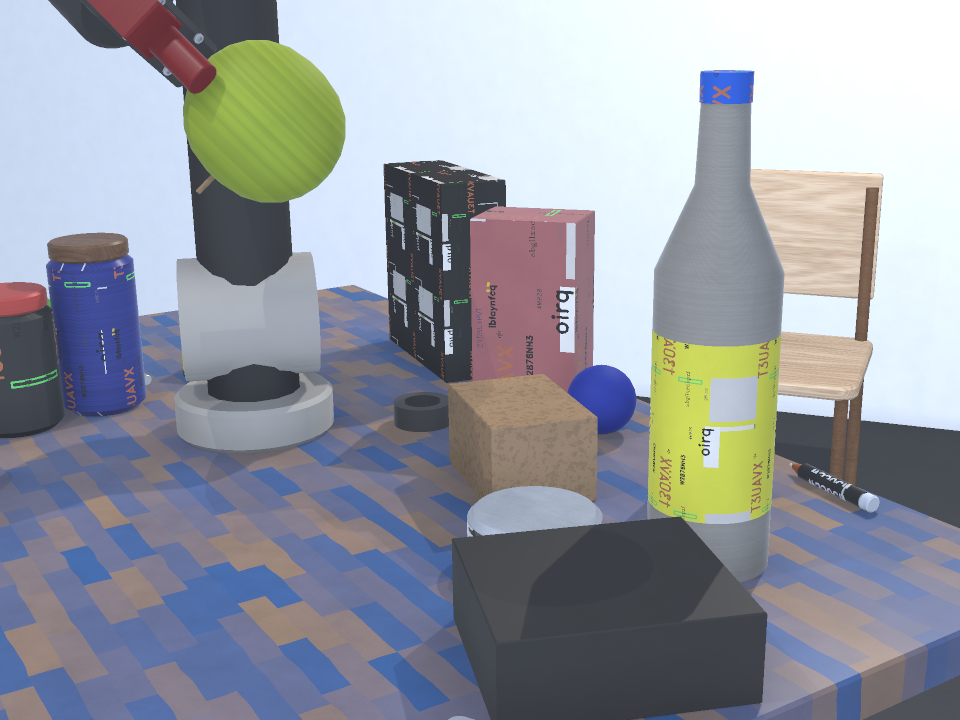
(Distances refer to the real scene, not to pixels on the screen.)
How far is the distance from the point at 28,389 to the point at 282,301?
23.1cm

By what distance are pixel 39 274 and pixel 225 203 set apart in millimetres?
4136

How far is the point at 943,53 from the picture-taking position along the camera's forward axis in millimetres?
3323

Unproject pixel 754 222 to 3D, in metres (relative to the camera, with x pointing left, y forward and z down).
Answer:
(-0.156, 0.688, -0.078)

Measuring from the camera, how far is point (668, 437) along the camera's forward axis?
0.720m

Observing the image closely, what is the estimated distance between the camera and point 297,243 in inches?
168.27

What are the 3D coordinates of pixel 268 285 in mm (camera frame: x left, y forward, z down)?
(167, 950, -59)

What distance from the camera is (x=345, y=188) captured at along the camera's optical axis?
414.2cm

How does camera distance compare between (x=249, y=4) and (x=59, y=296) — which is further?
(x=59, y=296)

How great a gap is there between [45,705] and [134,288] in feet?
1.649

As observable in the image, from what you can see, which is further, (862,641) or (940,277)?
(940,277)

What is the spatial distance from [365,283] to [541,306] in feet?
10.632

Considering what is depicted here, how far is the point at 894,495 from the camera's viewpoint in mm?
3119

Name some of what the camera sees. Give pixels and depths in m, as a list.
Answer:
- box (605, 623): 0.584 m

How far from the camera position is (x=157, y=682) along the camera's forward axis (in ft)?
2.079

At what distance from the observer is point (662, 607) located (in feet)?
1.964

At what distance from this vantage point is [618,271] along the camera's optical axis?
3.848 meters

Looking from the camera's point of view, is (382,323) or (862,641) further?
(382,323)
